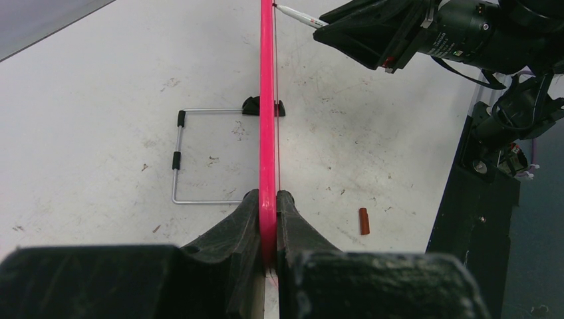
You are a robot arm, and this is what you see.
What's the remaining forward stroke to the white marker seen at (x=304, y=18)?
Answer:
23.7 centimetres
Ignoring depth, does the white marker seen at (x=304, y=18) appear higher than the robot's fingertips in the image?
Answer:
yes
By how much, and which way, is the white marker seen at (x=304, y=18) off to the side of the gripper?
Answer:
right 2.8 centimetres
